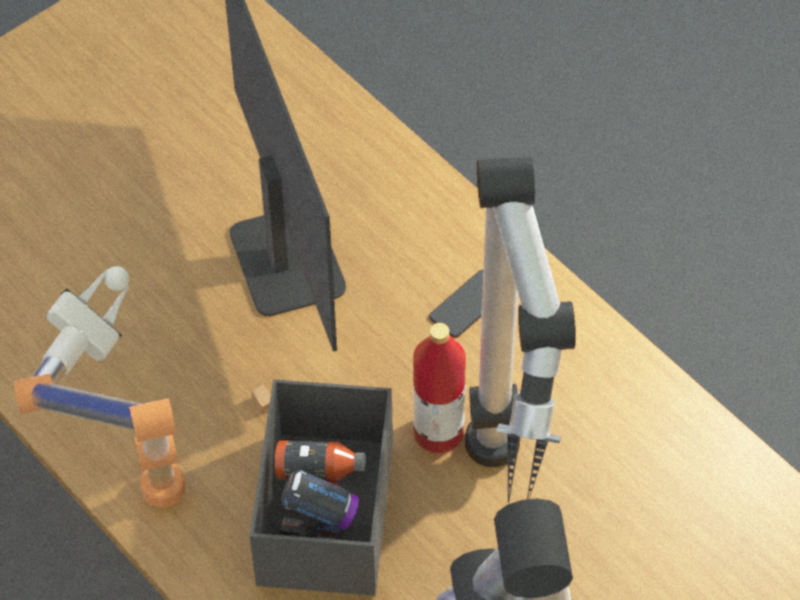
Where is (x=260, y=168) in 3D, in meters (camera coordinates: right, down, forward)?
(-0.242, -0.228, 3.890)

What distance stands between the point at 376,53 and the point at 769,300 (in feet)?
3.724

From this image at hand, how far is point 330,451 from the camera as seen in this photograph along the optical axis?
366.3 cm

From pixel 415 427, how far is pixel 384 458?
0.180m

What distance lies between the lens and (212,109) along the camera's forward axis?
431.2cm

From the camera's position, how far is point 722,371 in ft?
15.878

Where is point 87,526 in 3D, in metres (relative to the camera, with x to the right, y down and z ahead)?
(-0.646, 0.468, 4.634)

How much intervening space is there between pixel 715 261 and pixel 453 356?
58.55 inches

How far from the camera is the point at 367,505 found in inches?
149.77

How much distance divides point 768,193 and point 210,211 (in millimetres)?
1525

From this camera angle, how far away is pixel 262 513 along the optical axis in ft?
12.105

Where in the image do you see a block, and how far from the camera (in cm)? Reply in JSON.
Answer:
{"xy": [261, 399], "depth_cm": 390.0}

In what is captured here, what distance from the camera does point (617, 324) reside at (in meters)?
4.017

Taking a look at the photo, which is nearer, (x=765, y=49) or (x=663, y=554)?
(x=663, y=554)

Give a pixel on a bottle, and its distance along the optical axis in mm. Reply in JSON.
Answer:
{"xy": [317, 459], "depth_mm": 3662}

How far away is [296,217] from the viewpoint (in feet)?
12.514

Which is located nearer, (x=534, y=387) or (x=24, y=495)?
(x=534, y=387)

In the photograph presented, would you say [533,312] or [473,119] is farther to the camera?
[473,119]

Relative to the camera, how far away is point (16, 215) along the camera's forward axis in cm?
416.9
